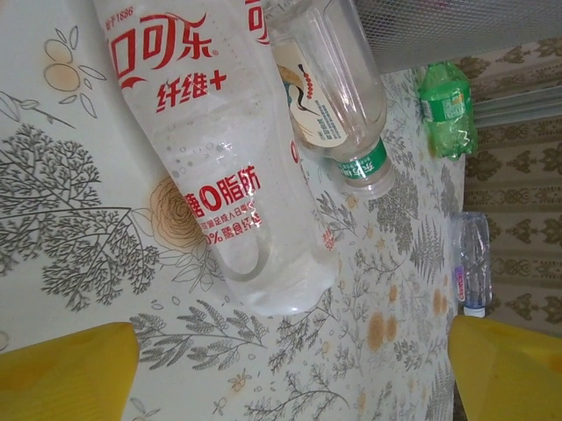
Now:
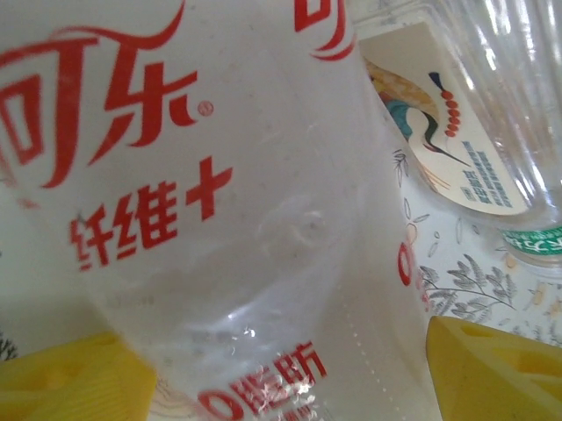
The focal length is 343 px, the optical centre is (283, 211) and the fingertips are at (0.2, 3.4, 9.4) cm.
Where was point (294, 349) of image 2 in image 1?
[246, 168]
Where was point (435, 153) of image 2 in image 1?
[303, 111]
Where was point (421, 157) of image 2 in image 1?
[297, 116]
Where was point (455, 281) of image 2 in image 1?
[321, 206]
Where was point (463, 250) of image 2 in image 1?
[323, 187]
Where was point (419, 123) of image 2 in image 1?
[295, 93]
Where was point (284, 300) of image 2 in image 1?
[245, 135]
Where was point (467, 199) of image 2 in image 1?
[321, 140]
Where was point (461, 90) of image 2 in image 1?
[311, 72]
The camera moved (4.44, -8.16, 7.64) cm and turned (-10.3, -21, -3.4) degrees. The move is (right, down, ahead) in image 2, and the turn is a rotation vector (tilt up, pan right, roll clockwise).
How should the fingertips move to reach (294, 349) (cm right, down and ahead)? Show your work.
In image 1: (246, 168)
Lens distortion: small
With the camera's turn undone = (246, 168) rotated by (10.3, 21, 3.4) degrees = (380, 102)
Shift in y = 102 − 349 = -247 px
Pixels from centre = 102 − 211 = -109 px
Depth = (focal length × move down − pixels from centre × move ahead) / shift = (343 × (-8.16) − (-109) × 7.64) / (-247) = (-2798.88 − (-832.76)) / (-247) = -1966.12 / (-247) = 8.0 cm
Right of the camera = (x − centre x) × depth / focal length = (294 − 283) × 8.0 / 343 = 0.3 cm
Down from the camera = (y − centre y) × depth / focal length = (349 − 211) × 8.0 / 343 = 3.2 cm
Offset = (right, down, depth) − fingertips = (0.3, 3.2, 8.0) − (0.2, 3.4, 9.4) = (0.1, -0.2, -1.4) cm
Is that point where the fingertips would close? yes
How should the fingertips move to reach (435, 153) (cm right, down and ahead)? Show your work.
In image 1: (303, 111)
Lens distortion: small
With the camera's turn undone = (303, 111) rotated by (10.3, 21, 3.4) degrees = (455, 30)
Shift in y = 30 − 153 = -123 px
Pixels from centre = 30 − 211 = -181 px
Depth = (focal length × move down − pixels from centre × move ahead) / shift = (343 × (-8.16) − (-181) × 7.64) / (-123) = (-2798.88 − (-1382.84)) / (-123) = -1416.04 / (-123) = 11.5 cm
Right of the camera = (x − centre x) × depth / focal length = (435 − 283) × 11.5 / 343 = 5.1 cm
Down from the camera = (y − centre y) × depth / focal length = (153 − 211) × 11.5 / 343 = -1.9 cm
Offset = (right, down, depth) − fingertips = (5.1, -1.9, 11.5) − (0.2, 3.4, 9.4) = (4.9, -5.3, 2.1) cm
Is that point where the fingertips would close? no
